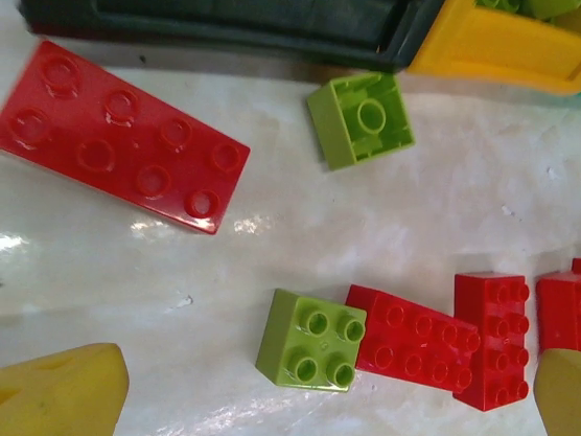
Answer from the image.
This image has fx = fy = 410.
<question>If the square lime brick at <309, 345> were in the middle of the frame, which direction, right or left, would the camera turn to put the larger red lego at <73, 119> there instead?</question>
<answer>left</answer>
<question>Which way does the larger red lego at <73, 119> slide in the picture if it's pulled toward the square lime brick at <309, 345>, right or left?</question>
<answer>right</answer>
